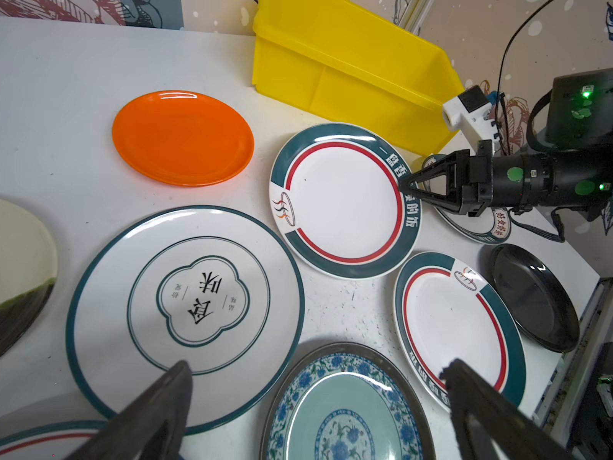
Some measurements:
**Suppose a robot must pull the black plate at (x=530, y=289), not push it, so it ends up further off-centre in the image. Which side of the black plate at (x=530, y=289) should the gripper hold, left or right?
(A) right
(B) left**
(A)

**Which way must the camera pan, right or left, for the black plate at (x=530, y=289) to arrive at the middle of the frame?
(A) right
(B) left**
(A)

